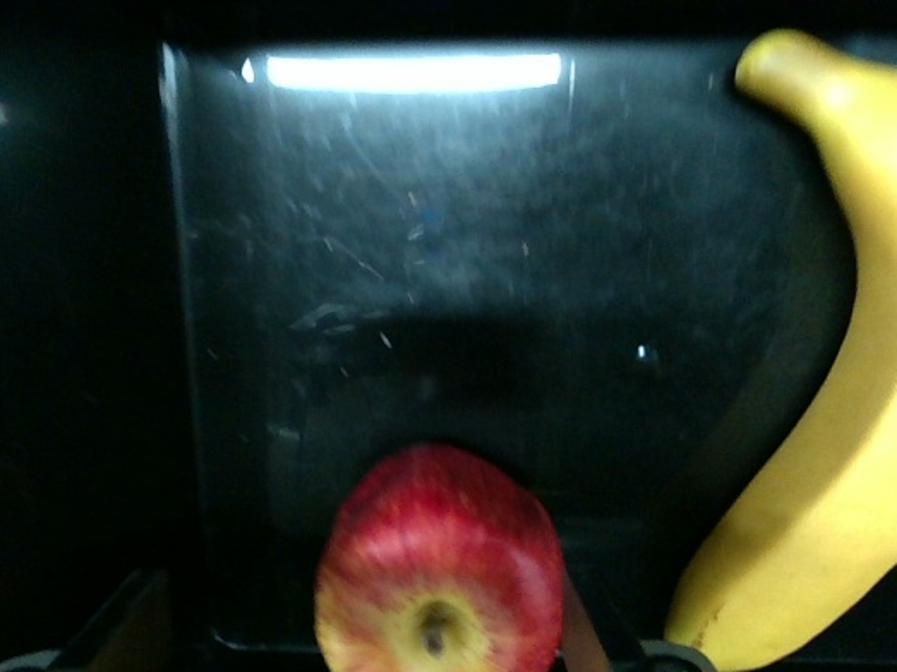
Input: from the fingertips, is the banana at x=858, y=486 under 6 centimetres away
Reply YES or NO.
Output: NO
Input: Left or right: where is the apple at x=438, y=582 relative to the jaws? Reply in plain English.
Output: Right, no doubt.
